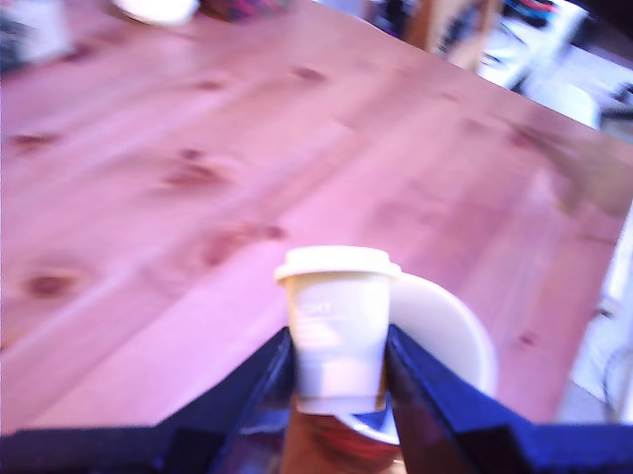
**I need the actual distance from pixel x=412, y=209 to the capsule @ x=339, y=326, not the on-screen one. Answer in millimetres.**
Approximately 265 millimetres.

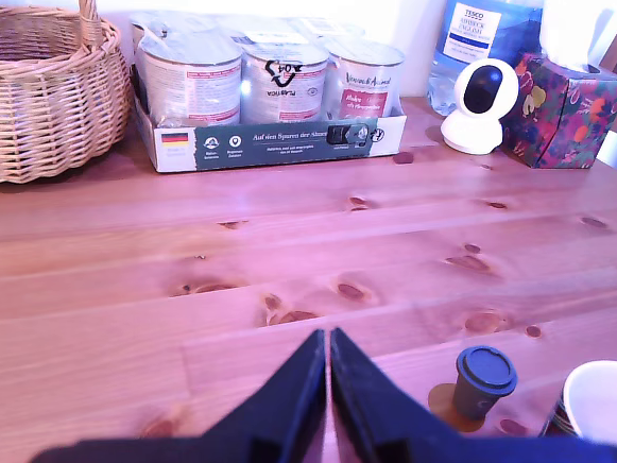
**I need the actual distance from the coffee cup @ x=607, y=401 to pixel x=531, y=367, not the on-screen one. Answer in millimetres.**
Approximately 84 millimetres.

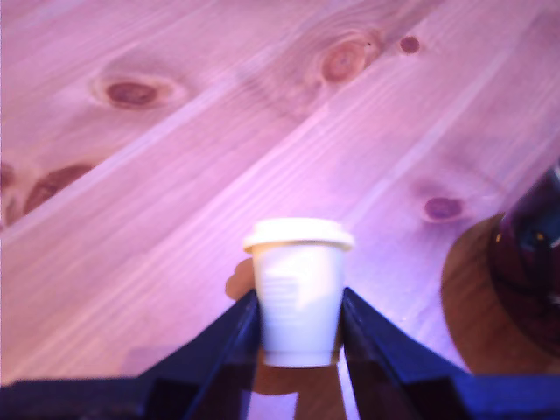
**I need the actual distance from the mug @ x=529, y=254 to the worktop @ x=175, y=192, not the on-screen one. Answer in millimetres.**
Approximately 135 millimetres.

